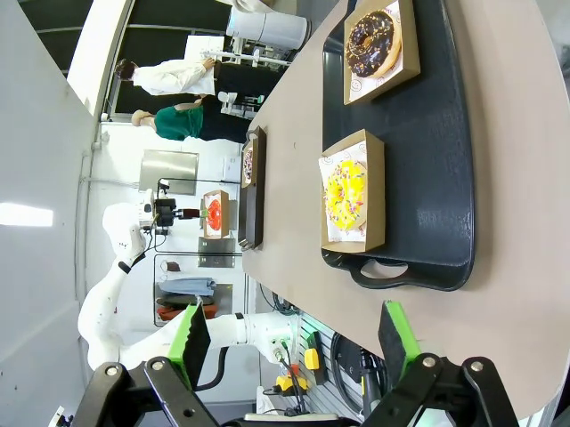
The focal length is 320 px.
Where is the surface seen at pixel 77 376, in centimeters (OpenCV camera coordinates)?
(-273.9, 201.3, 318.7)

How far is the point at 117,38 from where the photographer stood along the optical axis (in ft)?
12.424

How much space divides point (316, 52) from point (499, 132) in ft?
1.556

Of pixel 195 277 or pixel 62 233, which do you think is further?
pixel 195 277

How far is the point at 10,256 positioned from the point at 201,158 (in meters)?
2.925

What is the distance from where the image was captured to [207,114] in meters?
2.869

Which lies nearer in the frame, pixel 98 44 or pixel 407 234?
pixel 407 234

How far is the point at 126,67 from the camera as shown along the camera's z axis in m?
2.253

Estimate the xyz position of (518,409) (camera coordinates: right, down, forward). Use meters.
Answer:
(0.182, 0.150, 0.178)

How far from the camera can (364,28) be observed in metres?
0.353

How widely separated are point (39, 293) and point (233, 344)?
271.2 centimetres

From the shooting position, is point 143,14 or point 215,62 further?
point 143,14

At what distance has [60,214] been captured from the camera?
3.040 meters

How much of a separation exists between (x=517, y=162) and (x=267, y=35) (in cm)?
305.9

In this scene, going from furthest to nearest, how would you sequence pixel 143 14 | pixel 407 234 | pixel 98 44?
pixel 143 14
pixel 98 44
pixel 407 234

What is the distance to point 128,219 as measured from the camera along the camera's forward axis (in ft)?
3.064

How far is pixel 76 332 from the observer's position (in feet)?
11.076

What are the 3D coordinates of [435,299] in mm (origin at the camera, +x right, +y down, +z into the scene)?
(144, 78, 291)

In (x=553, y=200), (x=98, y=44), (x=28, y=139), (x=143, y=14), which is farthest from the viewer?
(x=143, y=14)

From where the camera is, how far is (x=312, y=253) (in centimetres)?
58.9

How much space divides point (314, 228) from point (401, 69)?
33.7cm

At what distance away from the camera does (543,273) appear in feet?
0.596

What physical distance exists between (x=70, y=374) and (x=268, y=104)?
398.3cm
